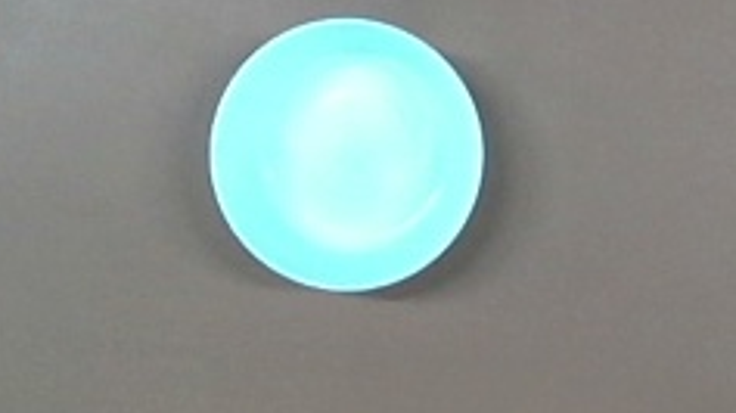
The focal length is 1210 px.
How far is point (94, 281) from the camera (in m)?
0.573
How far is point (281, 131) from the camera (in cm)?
56.0
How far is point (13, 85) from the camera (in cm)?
57.5
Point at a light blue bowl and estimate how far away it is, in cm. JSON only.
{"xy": [346, 131], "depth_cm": 56.6}
